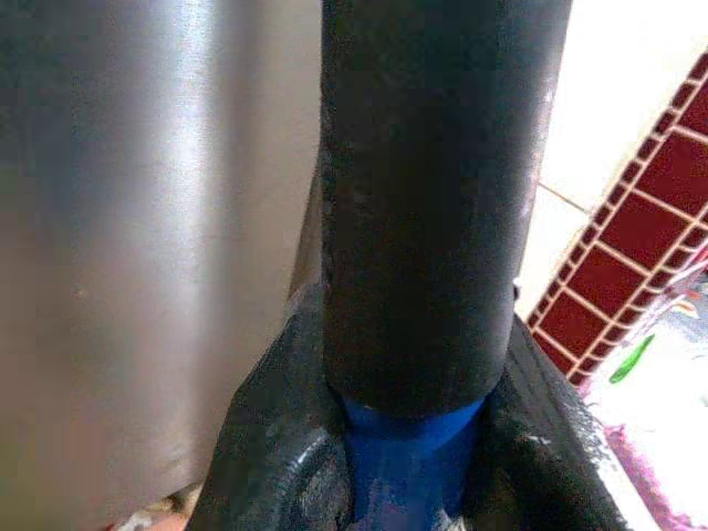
the surface at x=614, y=271 distance from viewpoint (inches): 13.7
the surface at x=27, y=61 compared to the surface at x=293, y=333, nearer: surface at x=293, y=333
camera distance the surface at x=608, y=121 minus the surface at x=283, y=387 (inches): 10.7
the surface at x=319, y=370 depth (from camera) (inches): 2.6
